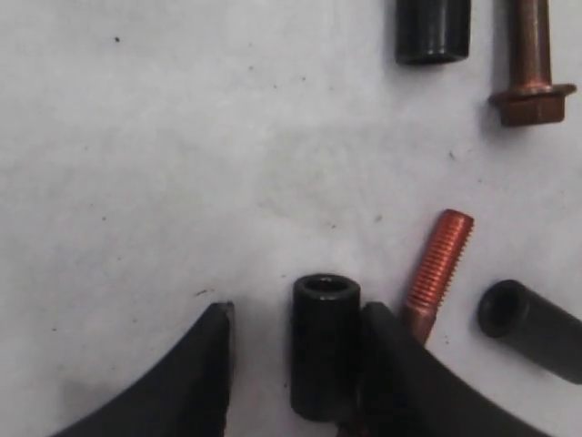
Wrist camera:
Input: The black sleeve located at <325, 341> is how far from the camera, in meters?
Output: Somewhere near 0.118 meters.
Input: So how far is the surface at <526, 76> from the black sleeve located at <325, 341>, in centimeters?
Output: 8.8 centimeters
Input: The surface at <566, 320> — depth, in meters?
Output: I'd say 0.136 meters.
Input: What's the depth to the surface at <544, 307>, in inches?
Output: It's about 5.3 inches away.
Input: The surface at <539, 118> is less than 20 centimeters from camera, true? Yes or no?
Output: yes
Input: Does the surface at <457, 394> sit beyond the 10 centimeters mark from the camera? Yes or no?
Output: no
